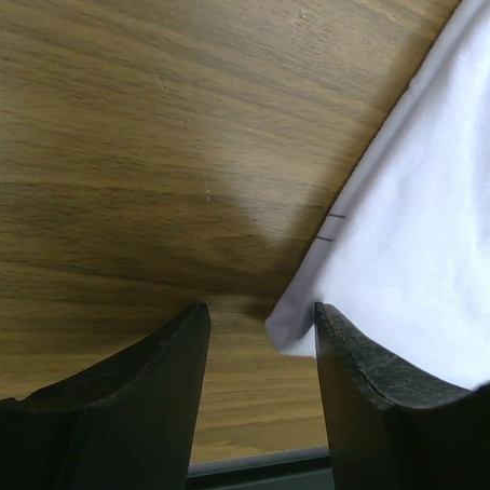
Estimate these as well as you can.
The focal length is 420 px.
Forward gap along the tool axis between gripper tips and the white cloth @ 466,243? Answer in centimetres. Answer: Around 3.5 centimetres.
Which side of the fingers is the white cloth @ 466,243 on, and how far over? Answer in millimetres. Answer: Right: 85 millimetres.
